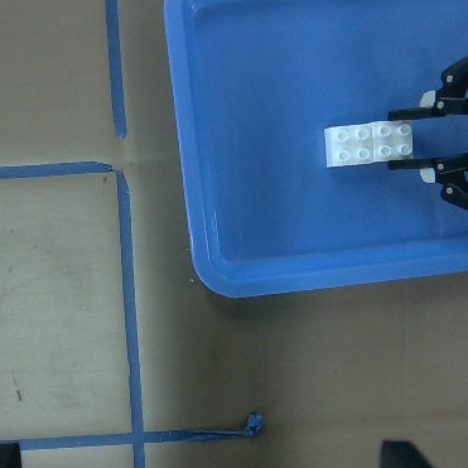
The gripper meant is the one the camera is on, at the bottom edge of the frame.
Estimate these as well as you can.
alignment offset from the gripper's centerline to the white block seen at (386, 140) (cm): right by 17, up by 10
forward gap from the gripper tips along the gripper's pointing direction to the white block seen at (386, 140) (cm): 32
